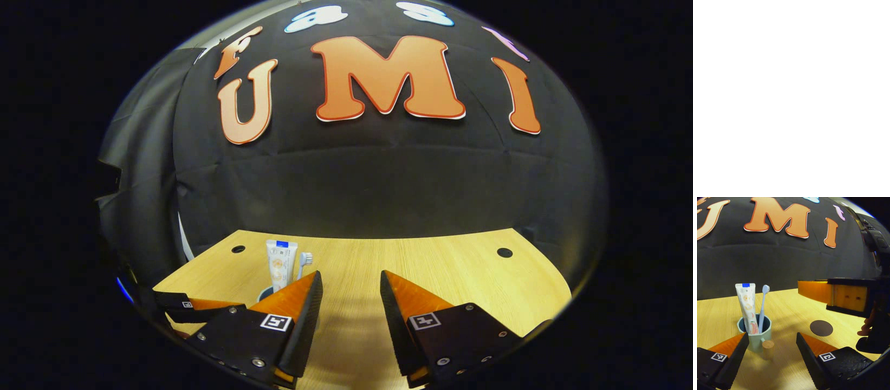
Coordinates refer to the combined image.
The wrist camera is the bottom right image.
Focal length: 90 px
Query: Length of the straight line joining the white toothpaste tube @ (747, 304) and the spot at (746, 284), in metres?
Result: Close to 0.061 m.
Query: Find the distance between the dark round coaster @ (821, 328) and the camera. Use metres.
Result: It's roughly 0.334 m from the lens.
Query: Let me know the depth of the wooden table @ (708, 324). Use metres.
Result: 0.226 m from the camera.
